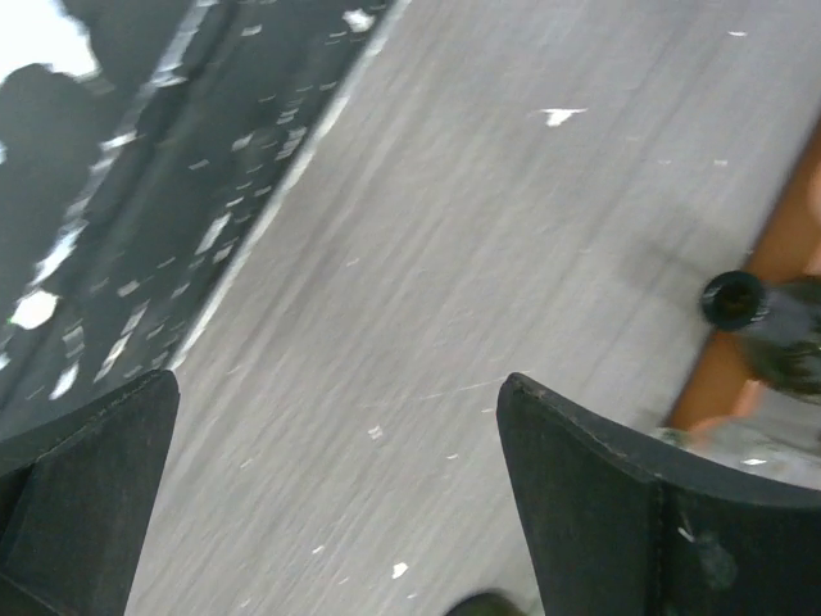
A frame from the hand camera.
Input: To come at the labelled bottle @ (804, 324) from its side facing the gripper, should you approach it from its right or left, in the camera's view?
Output: left
Input: If this image were spun half a turn, would the gripper appear right of the labelled bottle @ (804, 324)?
Output: yes
